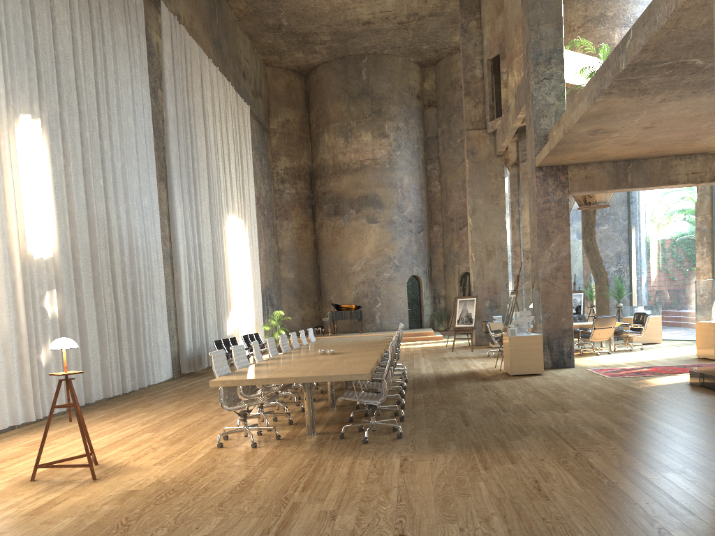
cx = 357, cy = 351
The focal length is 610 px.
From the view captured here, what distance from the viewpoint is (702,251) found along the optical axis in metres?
15.6

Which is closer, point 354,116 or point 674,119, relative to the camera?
point 674,119

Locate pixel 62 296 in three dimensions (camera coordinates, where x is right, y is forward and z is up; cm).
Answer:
(-454, 944, 83)

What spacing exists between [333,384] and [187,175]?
9.02m

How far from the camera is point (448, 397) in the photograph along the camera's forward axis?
29.7 ft

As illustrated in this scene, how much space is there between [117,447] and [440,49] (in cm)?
2301

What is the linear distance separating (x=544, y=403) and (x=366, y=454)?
3.25 meters

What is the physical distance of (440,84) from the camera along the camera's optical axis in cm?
2597

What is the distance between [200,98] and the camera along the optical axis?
1650 cm

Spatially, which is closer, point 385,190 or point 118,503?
point 118,503

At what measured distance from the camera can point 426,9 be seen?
69.8 feet

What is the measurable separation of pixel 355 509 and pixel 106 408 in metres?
7.02

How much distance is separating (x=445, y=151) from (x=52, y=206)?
19751 mm

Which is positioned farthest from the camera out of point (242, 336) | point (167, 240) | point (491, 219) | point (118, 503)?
point (491, 219)

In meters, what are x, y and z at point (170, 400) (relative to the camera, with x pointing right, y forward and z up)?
(-3.20, 10.46, -0.85)

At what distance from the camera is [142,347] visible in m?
12.0

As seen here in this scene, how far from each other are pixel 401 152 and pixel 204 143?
10916 mm

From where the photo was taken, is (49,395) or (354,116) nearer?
(49,395)

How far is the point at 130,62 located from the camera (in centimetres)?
1227

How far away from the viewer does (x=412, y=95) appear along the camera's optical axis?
25.7 metres

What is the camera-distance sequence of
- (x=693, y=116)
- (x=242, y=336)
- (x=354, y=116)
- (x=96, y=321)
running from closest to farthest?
(x=693, y=116) < (x=96, y=321) < (x=242, y=336) < (x=354, y=116)

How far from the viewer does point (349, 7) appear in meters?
20.8

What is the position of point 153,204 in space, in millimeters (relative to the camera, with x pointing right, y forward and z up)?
(-4338, 13033, 3119)
